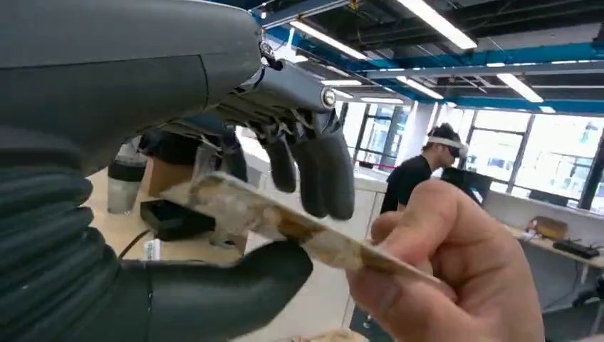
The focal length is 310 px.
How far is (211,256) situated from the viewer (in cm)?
64.4

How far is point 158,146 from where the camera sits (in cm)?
92.4

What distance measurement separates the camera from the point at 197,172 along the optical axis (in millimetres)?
944
